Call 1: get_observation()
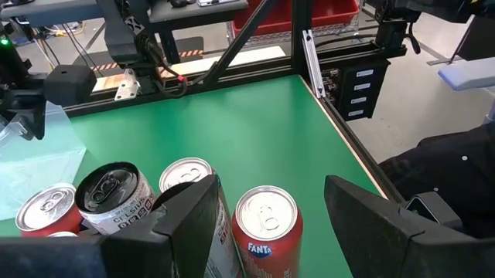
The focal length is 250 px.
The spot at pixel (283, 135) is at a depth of 18 in.
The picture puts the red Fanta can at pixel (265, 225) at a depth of 8 in.
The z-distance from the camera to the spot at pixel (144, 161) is 18 in.
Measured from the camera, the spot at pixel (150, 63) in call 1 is 21 in away.
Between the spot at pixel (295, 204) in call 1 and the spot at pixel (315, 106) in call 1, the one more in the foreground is the spot at pixel (295, 204) in call 1.
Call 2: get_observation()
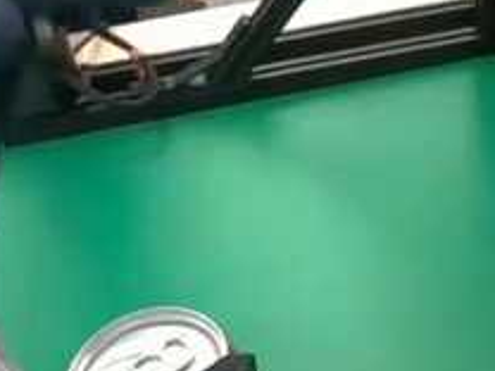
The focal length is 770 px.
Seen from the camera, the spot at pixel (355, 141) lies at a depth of 22 in.
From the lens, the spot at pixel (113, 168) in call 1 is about 9 in away.
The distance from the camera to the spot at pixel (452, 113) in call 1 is 68 in.
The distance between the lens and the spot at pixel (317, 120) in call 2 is 23 in.
